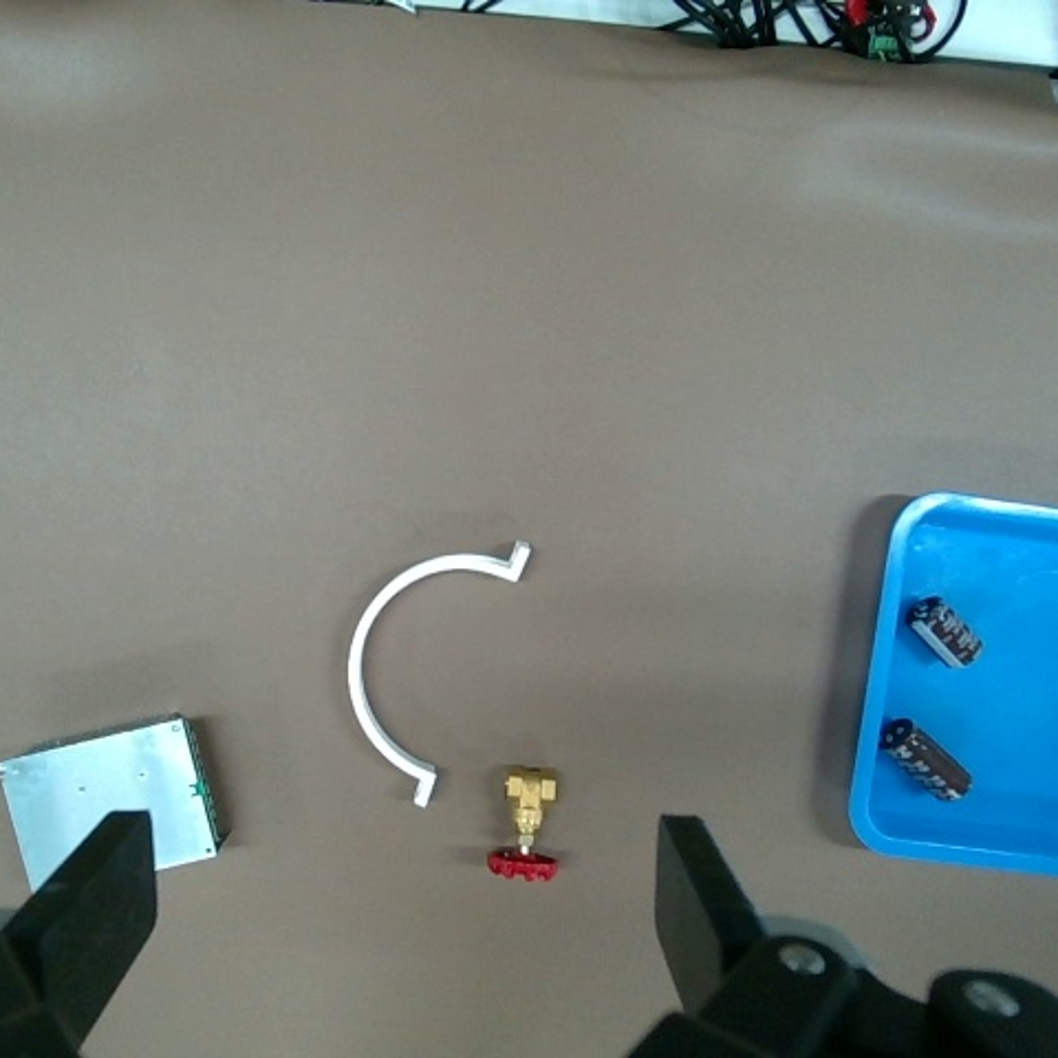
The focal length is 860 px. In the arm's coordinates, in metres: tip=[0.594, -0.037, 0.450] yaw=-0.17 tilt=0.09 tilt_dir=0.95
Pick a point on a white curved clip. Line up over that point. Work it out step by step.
White curved clip: pixel (455, 563)
Spot straight below the gripper: (420, 623)
Error right in the image ≈ 0.025 m
Error up in the image ≈ 0.044 m
Image right, in the arm's axes = (cos(yaw), sin(yaw)) = (cos(-0.17), sin(-0.17)) = (0.986, -0.169)
Image up, in the arm's axes = (-sin(yaw), cos(yaw)) = (0.169, 0.986)
Move = error right · image right + error up · image up = 0.025 · (0.986, -0.169) + 0.044 · (0.169, 0.986) = (0.032, 0.039) m
Goal = tip + move = (0.594, -0.037) + (0.032, 0.039) = (0.626, 0.002) m
Length of the move = √(0.032² + 0.039²) = 0.050 m
Lined up before moving (within 0.02 m)? 0.050 ≥ 0.02, so no
